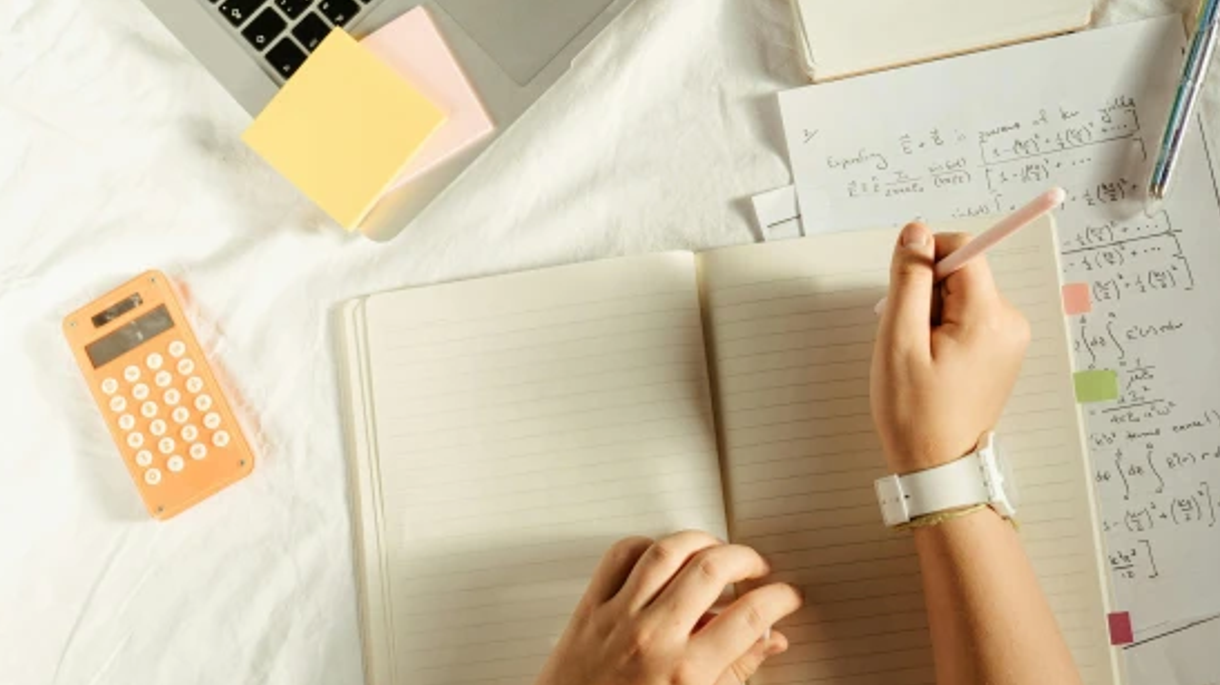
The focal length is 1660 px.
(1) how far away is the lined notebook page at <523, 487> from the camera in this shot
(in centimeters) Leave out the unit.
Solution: 83
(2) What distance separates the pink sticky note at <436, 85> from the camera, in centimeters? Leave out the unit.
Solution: 85
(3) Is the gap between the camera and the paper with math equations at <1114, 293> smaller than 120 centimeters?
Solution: Yes.
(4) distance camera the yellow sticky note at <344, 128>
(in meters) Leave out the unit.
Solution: 0.84
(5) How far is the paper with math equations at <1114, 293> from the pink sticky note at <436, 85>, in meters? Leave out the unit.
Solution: 0.36
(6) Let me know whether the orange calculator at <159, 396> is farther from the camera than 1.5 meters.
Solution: No.
